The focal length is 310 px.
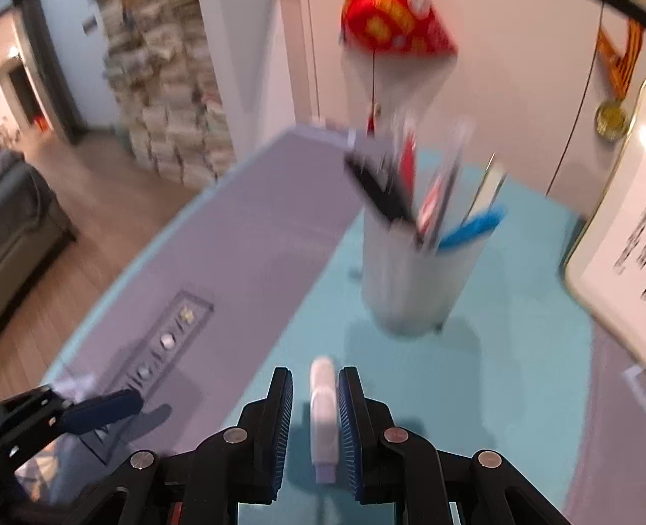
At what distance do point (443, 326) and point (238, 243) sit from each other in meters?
0.194

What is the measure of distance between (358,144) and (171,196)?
1.129 metres

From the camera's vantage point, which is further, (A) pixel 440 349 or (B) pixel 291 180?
(B) pixel 291 180

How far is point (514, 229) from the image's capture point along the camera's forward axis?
28.1 centimetres

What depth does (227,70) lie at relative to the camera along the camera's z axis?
609 mm

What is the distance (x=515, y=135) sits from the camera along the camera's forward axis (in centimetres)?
45.3

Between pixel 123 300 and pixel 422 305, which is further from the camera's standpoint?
pixel 123 300

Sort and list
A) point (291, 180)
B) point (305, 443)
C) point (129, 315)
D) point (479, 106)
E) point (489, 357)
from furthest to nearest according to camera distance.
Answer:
1. point (479, 106)
2. point (291, 180)
3. point (129, 315)
4. point (489, 357)
5. point (305, 443)

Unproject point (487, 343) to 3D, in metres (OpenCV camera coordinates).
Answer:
(0.126, 0.058, 0.206)

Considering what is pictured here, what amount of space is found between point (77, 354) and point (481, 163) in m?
0.690

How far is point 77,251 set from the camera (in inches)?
43.37

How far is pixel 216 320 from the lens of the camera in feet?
0.762

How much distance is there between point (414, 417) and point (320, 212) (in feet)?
0.676

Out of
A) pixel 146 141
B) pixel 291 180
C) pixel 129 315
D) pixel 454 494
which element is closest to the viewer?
pixel 454 494

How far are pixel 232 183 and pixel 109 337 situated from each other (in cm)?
21.8

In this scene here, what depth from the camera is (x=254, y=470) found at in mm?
63

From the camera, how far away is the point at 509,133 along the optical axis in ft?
1.498

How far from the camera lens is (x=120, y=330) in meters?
0.228

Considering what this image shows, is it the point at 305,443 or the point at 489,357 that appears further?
the point at 489,357

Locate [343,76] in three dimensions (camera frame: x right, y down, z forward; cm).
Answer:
(4.3, -39.0, 56.1)

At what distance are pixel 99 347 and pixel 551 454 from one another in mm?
378

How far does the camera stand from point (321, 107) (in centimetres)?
64.7

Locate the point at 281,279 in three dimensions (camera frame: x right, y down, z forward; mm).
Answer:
(-35, 14, 255)
